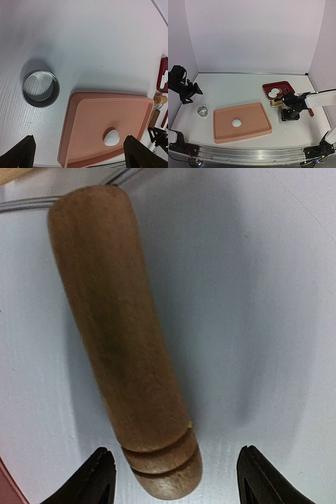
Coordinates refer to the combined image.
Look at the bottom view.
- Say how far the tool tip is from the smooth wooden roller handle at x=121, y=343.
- About 56 mm.
